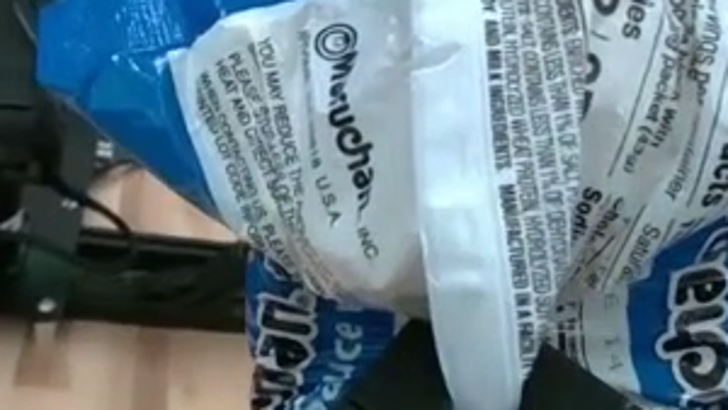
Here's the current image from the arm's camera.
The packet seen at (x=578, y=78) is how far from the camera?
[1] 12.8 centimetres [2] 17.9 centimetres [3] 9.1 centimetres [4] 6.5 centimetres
3
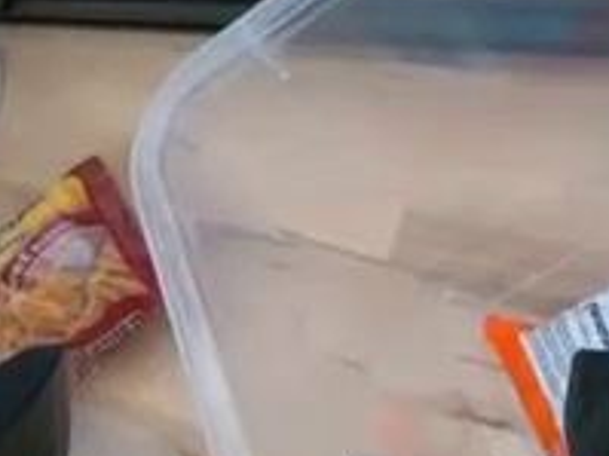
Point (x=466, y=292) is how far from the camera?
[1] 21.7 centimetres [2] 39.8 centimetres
2
